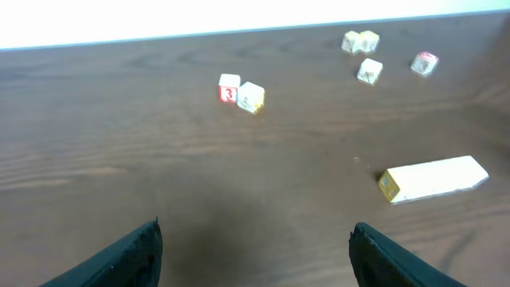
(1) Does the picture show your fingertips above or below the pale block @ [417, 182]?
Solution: In the picture, the fingertips are below the pale block @ [417, 182].
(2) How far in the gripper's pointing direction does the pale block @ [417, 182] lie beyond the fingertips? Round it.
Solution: Looks like 17 cm.
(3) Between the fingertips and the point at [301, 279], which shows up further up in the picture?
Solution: The fingertips are further up in the picture.
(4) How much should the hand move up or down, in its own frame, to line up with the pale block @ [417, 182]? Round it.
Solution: You'd move 9 cm down.
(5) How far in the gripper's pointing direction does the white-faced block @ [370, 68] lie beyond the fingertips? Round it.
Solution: Looks like 39 cm.
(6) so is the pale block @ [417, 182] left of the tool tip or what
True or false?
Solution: false
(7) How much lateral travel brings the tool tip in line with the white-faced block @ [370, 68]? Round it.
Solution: 20 cm right or so.
